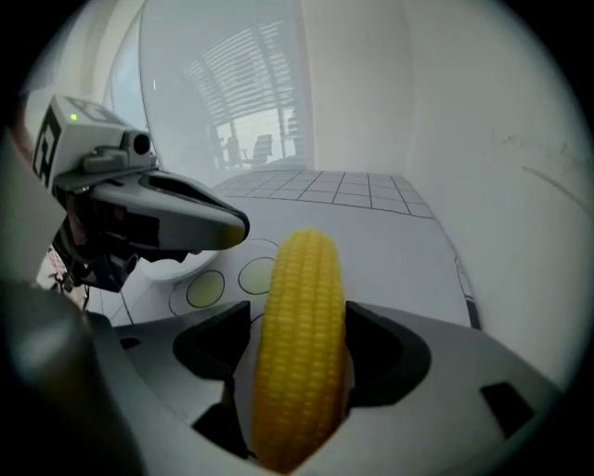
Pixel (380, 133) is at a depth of 29 cm.
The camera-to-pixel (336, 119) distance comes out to 31 cm.
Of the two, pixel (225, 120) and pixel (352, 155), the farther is pixel (225, 120).
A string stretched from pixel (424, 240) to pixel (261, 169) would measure 55 cm.
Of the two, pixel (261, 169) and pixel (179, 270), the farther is pixel (261, 169).
